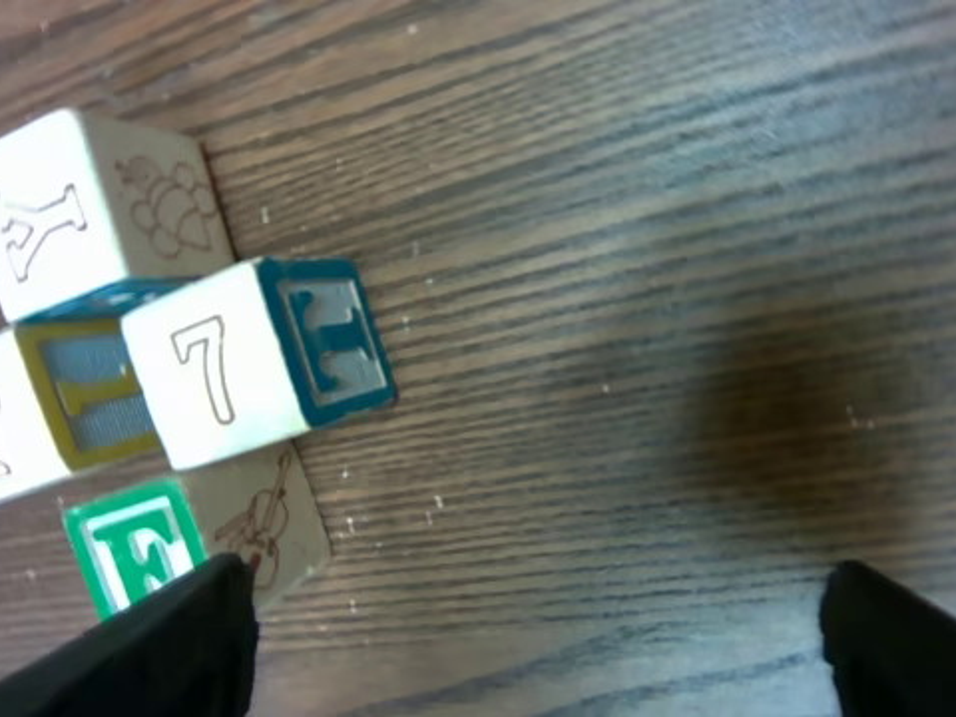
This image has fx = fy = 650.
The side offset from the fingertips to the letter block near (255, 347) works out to 1.9 inches to the left.
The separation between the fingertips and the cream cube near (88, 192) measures 4.0 inches.
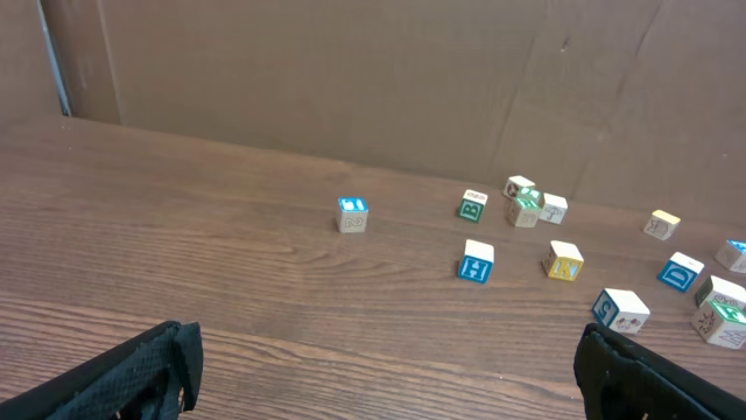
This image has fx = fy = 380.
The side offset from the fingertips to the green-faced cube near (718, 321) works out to 13.0 inches to the right.
